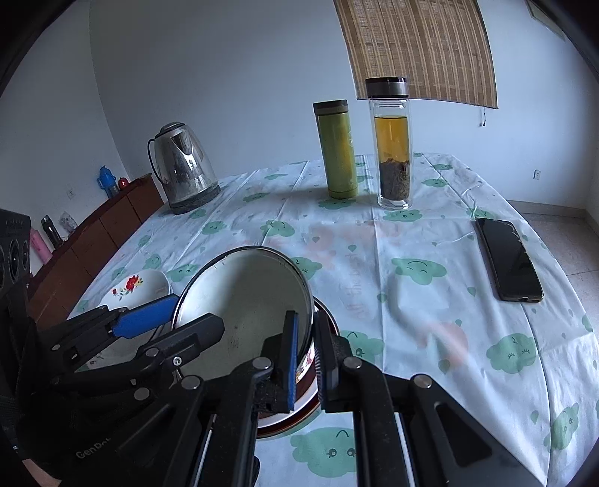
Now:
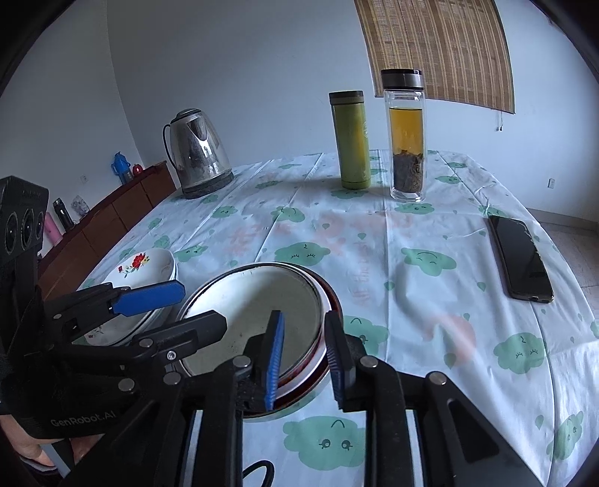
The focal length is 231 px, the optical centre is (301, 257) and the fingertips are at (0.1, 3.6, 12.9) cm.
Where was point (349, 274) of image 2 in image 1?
[342, 288]
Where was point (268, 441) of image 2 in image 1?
[277, 454]
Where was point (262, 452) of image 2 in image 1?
[273, 465]
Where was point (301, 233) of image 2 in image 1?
[291, 248]
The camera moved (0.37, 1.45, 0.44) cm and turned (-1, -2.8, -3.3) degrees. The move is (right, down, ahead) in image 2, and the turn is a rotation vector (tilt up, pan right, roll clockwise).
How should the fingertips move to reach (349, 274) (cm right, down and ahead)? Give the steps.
In image 1: (342, 288)
Lens distortion: small
With the camera's turn undone = (342, 288) rotated by (1, 2.8, 3.3) degrees = (352, 287)
Parallax in y = 287 − 274 = 13 px
Pixels from centre = 287 − 257 = 30 px
Depth = (focal length × move down − pixels from centre × move ahead) ÷ parallax = (231 × 1.45 − 30 × 0.44) ÷ 13 = (334.95 − 13.2) ÷ 13 = 321.75 ÷ 13 = 24.8 cm
Right of the camera = (x − centre x) × depth ÷ focal length = (349 − 301) × 24.8 ÷ 231 = 5.2 cm
Down from the camera = (y − centre y) × depth ÷ focal length = (274 − 257) × 24.8 ÷ 231 = 1.8 cm
Offset = (right, down, depth) − fingertips = (5.2, 1.8, 24.8) − (0.1, 3.6, 12.9) = (5.1, -1.8, 11.9) cm
Between the fingers? no
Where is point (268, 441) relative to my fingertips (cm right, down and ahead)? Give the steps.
In image 1: (277, 454)
Lens distortion: too large to triangulate
Depth ≈ 13.1 cm
Right of the camera ≈ -2.5 cm
Down from the camera ≈ 13.8 cm
Offset = (right, down, depth) − fingertips = (-2.5, 13.8, 13.1) − (0.1, 3.6, 12.9) = (-2.6, 10.2, 0.2) cm
Between the fingers? no
